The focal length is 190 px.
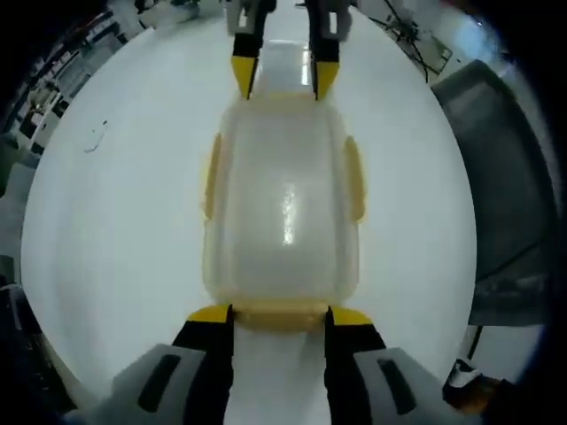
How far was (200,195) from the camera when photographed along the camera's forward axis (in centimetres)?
14.6

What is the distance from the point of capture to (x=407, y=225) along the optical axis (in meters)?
0.145

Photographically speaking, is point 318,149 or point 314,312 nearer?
point 314,312

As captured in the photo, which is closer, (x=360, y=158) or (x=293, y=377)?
(x=293, y=377)

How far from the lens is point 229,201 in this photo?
0.142 meters

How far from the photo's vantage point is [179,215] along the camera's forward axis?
14.3 cm

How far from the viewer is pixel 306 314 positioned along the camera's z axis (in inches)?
4.12

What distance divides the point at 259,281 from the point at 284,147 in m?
0.112

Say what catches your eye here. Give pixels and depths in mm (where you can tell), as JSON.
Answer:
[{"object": "yellow end latch", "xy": [280, 312], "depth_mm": 106}, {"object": "grey chair", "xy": [495, 177]}, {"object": "clear plastic container", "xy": [284, 204]}, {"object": "white table", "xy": [116, 221]}]

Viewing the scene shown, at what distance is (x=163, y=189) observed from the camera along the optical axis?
0.485 feet

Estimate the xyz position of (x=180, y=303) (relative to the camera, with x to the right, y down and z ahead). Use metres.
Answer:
(-0.083, 0.069, 0.127)

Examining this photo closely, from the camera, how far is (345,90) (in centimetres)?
18.1

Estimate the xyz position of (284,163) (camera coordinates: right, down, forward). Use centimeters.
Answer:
(0.3, -4.7, 15.1)

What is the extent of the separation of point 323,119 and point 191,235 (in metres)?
0.163

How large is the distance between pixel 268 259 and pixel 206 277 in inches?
1.99

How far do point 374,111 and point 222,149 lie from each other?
178 mm

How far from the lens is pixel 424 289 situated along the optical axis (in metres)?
0.131

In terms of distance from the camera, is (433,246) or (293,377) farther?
(433,246)
